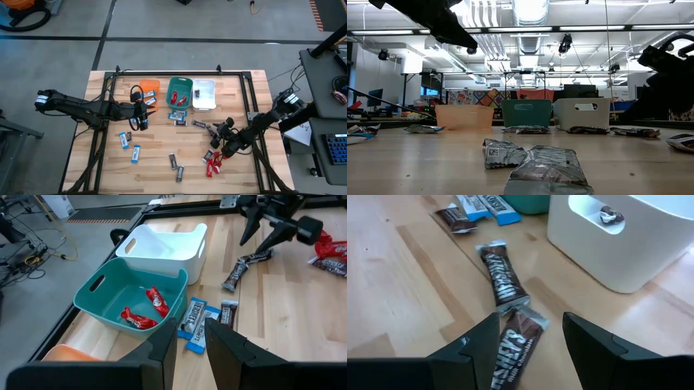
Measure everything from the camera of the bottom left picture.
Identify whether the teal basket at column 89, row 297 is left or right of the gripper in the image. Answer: Left
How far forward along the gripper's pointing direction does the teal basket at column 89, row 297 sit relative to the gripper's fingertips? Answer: 9.5 inches
